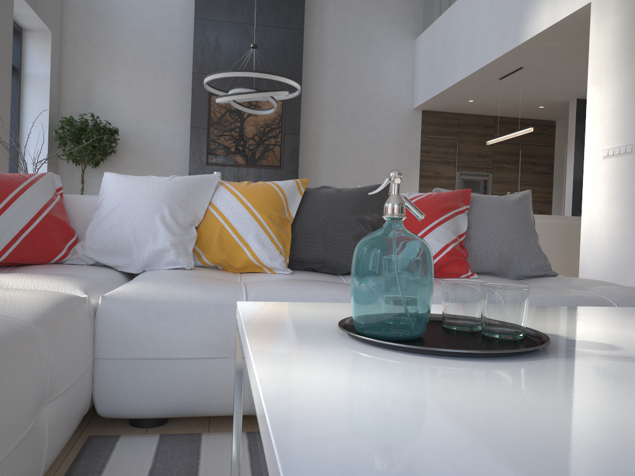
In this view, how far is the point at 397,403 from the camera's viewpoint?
0.53 m

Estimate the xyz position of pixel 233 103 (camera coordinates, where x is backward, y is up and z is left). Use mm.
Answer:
(-5843, 1433, 893)

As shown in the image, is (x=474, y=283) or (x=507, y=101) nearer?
(x=474, y=283)

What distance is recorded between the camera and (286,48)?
25.1 ft

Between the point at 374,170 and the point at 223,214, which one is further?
the point at 374,170

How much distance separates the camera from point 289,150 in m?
7.69

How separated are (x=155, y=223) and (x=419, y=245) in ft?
4.99

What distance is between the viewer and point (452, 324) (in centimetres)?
94

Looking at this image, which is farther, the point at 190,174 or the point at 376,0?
the point at 376,0

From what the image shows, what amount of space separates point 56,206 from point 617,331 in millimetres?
2033

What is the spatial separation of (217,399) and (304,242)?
2.80ft

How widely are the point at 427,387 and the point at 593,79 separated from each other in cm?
444

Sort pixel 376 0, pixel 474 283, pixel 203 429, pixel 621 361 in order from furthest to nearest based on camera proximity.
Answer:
1. pixel 376 0
2. pixel 203 429
3. pixel 474 283
4. pixel 621 361

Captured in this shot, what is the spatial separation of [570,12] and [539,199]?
4547mm

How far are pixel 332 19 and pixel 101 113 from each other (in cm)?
356

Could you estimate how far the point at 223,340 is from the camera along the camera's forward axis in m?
1.58

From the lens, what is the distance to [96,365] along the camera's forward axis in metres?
1.52

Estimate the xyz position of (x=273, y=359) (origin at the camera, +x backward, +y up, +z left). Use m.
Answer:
(-0.69, -0.15, 0.06)

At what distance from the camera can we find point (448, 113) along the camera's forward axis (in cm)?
843

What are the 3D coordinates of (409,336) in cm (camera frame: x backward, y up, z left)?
(-82, -15, -14)

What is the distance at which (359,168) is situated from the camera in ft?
26.9

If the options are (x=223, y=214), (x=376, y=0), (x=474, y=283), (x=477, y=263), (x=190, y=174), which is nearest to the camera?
(x=474, y=283)

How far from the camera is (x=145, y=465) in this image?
136 cm
